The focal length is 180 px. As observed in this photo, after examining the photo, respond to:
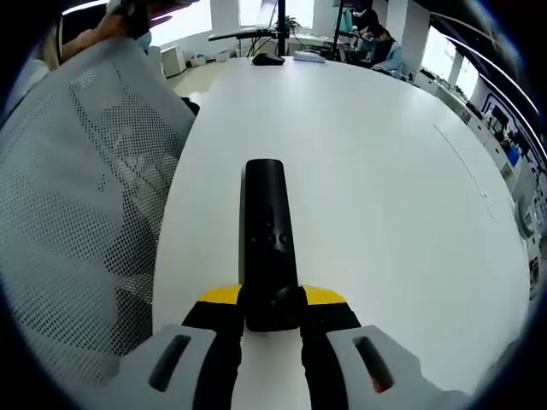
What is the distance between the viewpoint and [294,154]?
20.1 centimetres

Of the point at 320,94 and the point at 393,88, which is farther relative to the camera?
the point at 393,88

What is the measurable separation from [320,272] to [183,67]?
5.023 metres

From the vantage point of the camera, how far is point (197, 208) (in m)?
0.161

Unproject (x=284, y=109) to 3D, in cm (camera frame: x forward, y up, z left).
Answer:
(26.1, 15.5, -1.9)

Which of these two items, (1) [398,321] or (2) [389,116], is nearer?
(1) [398,321]

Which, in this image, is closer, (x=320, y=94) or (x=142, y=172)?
(x=142, y=172)

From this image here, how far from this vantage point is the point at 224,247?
14.2 centimetres

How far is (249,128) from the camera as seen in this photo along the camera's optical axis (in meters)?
0.231

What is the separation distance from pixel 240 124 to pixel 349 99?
23.9cm

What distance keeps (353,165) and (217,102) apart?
26.1 centimetres

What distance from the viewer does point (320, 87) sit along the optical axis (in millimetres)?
330

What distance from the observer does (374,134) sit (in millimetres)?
235

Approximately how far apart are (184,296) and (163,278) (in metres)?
0.026

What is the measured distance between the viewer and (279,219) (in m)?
0.139

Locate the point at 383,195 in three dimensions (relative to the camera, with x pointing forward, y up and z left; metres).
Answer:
(0.172, 0.012, -0.123)

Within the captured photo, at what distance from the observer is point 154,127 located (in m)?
0.196

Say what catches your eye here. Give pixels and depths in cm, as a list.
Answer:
- table (385, 187): 17.8 cm
- remote (267, 236): 13.1 cm
